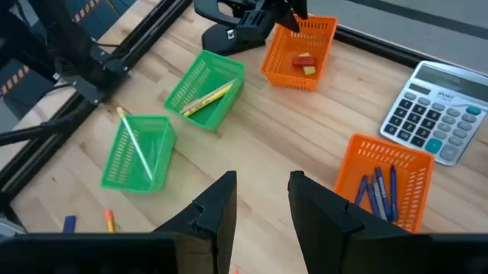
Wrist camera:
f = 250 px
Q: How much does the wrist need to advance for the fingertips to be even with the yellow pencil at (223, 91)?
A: 42 cm.
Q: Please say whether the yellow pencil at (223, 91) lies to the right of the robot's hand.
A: No.
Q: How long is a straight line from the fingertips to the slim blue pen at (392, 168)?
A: 38 cm.
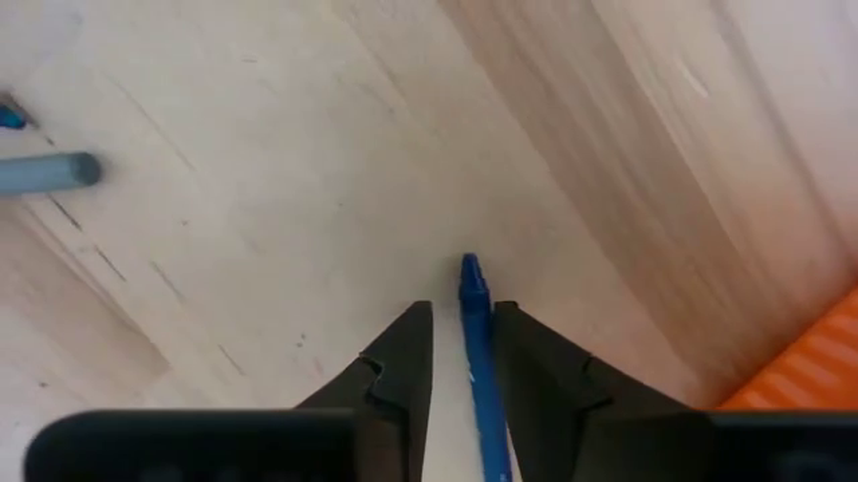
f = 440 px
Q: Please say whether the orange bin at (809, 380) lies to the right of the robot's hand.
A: Yes.
